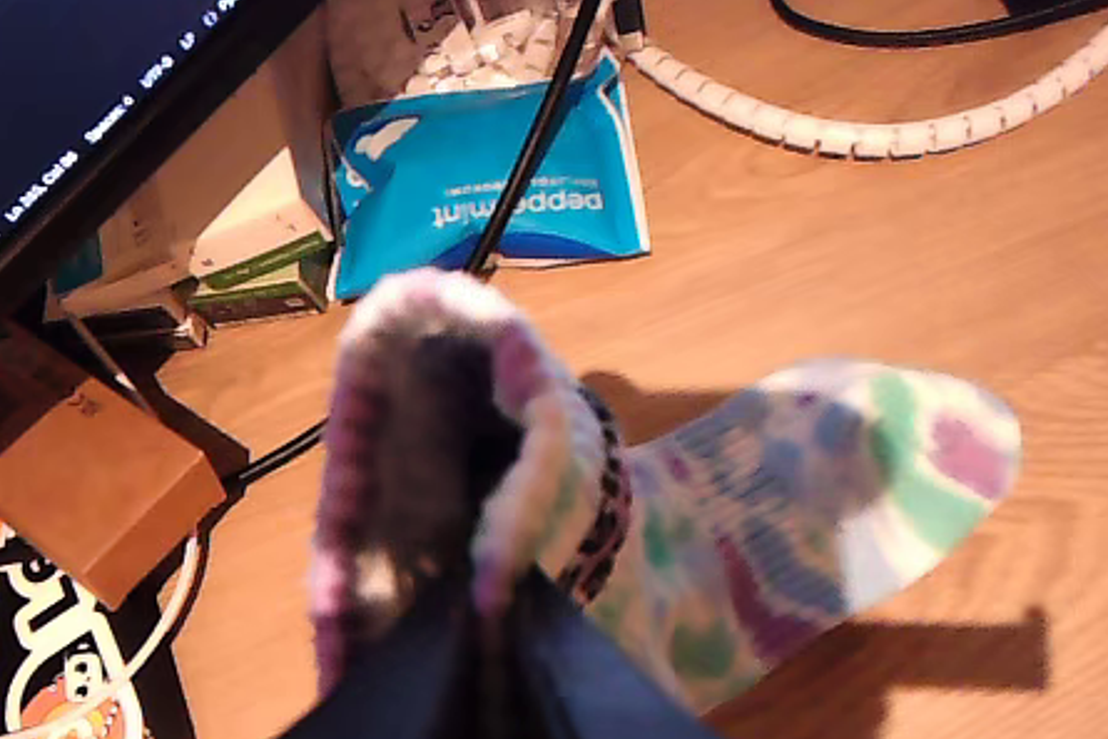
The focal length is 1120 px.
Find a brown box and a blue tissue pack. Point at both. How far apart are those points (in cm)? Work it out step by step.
Brown box: pixel (68, 461), depth: about 36.9 cm
Blue tissue pack: pixel (427, 162), depth: about 40.6 cm
Difference across the image: about 15.6 cm
Depth difference = 40.6 - 36.9 = 3.7 cm
Straight-line distance = sqrt(difference across the image^2 + depth difference^2) = sqrt(15.6^2 + 3.7^2) = 16.0 cm
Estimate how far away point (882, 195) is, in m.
0.39
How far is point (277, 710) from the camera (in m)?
0.37
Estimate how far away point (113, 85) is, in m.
0.30
